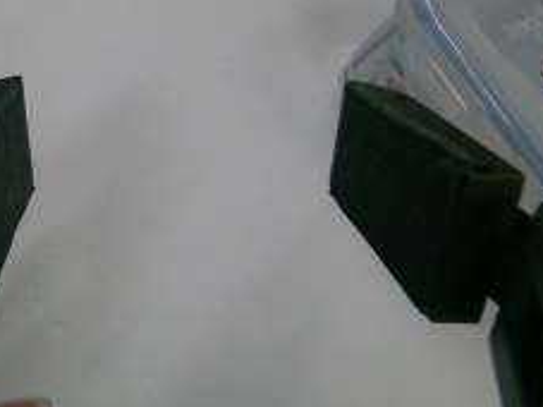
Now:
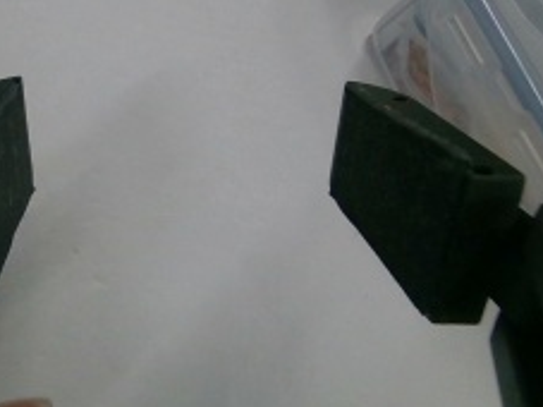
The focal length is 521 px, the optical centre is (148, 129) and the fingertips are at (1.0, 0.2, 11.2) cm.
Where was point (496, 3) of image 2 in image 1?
[467, 43]
